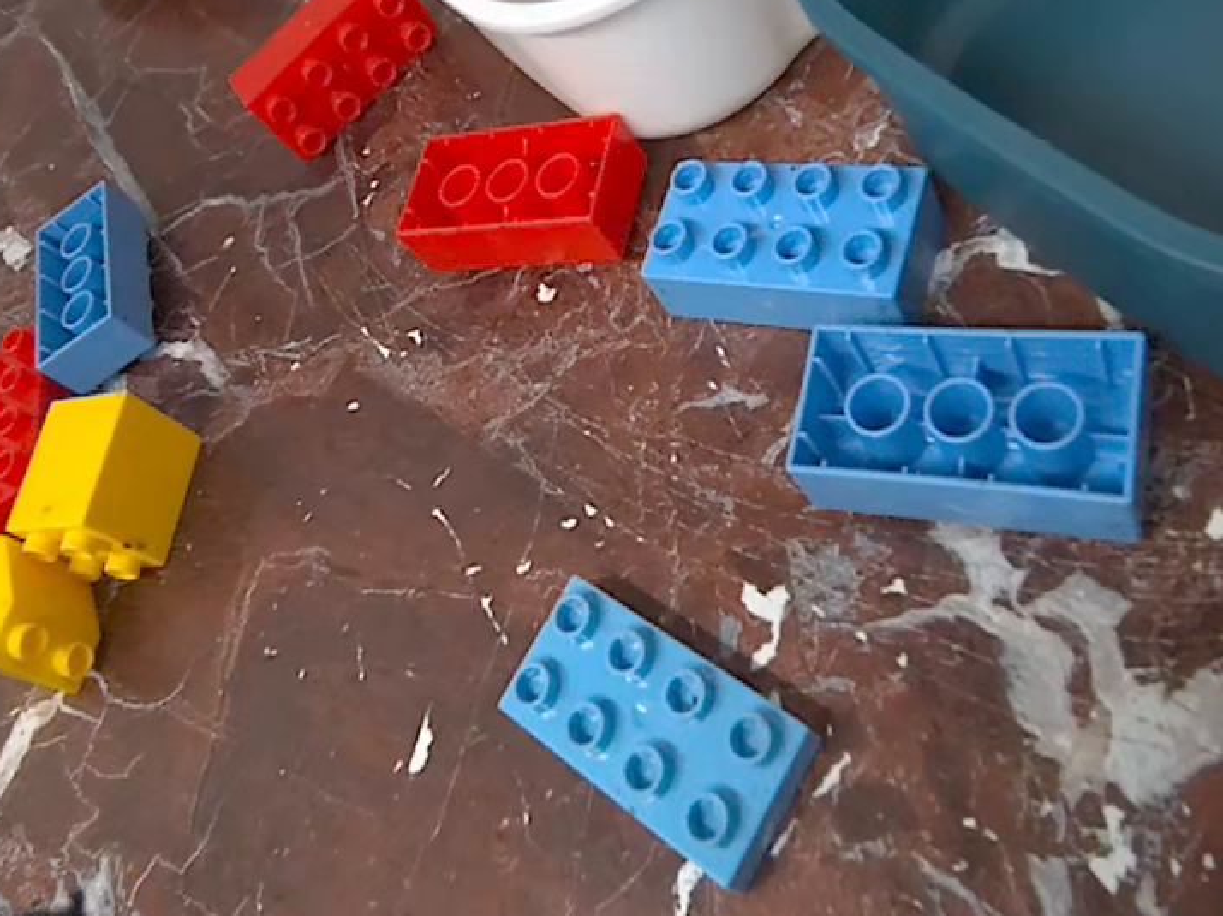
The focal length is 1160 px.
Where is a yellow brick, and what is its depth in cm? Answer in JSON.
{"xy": [113, 459], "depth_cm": 32.5}
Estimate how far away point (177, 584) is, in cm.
33.0
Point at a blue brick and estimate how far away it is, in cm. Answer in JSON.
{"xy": [651, 723], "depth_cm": 23.5}
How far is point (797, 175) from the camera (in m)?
0.266
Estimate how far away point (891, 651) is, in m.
0.230
